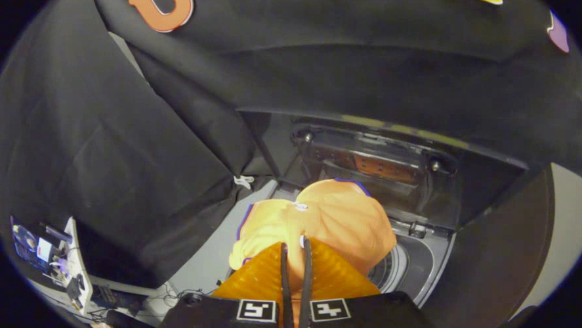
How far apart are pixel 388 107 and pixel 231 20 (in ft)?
1.690

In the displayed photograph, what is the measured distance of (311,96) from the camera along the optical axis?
2.013 ft

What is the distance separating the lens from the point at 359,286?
0.276 ft

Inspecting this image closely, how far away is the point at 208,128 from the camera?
986mm

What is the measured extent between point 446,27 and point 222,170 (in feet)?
4.100

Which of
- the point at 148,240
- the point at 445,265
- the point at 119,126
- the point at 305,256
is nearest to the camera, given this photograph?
the point at 305,256

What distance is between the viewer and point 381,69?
1.383ft

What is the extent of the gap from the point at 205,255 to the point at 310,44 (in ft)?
5.377

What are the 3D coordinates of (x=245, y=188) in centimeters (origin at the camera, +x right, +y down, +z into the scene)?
(-28.7, 17.7, 131.1)

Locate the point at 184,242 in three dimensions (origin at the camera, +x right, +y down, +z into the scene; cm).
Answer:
(-80.1, 67.2, 132.8)

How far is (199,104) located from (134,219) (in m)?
0.890

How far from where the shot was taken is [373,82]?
1.544ft

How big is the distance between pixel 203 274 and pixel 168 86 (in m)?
1.429

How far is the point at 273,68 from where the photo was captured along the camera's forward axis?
54.6cm

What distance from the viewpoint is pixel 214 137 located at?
1035 millimetres

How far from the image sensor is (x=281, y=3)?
1.083ft

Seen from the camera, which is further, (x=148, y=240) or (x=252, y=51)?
(x=148, y=240)

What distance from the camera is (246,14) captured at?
0.380 meters

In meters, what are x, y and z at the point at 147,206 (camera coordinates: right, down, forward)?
(-0.841, 0.288, 1.006)

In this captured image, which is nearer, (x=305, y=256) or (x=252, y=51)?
(x=305, y=256)

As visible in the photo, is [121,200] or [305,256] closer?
[305,256]

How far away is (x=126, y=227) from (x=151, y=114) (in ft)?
2.723

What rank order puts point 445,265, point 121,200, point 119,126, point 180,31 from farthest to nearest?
1. point 121,200
2. point 119,126
3. point 180,31
4. point 445,265
